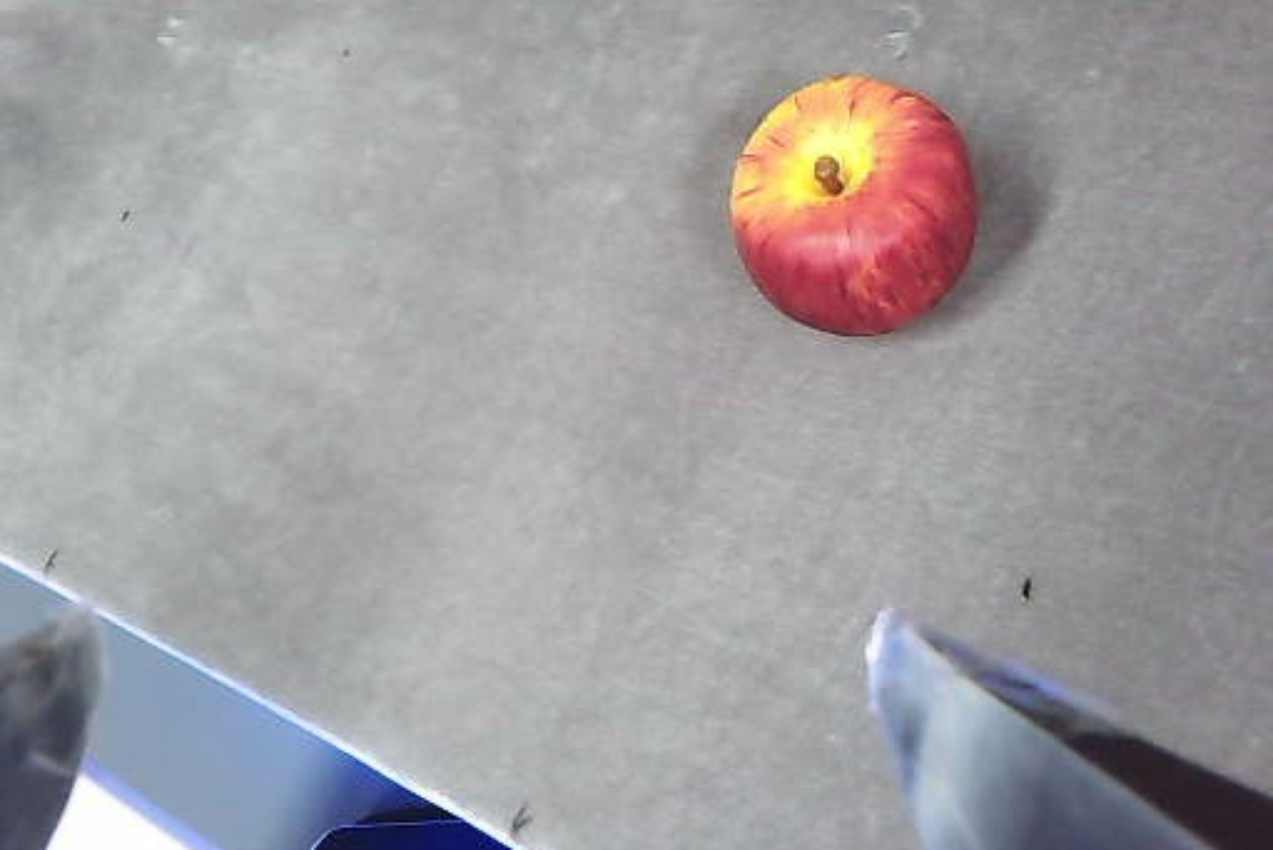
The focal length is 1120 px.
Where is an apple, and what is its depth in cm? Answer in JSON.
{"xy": [855, 203], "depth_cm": 31.4}
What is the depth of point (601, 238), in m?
0.411
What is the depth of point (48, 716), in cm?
11.4
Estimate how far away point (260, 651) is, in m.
0.397
